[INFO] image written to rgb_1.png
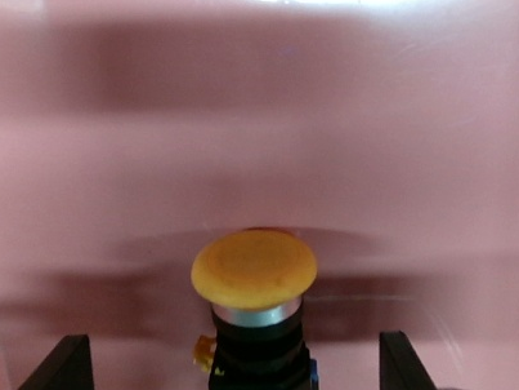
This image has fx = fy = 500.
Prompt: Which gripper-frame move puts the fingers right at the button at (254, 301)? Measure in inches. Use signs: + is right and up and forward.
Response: (+0.2, +0.9, -0.6)

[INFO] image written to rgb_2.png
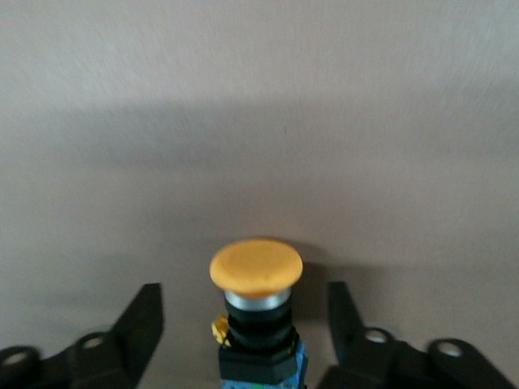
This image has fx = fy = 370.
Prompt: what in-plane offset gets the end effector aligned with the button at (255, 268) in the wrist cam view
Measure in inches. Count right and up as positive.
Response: (+0.2, +0.7)

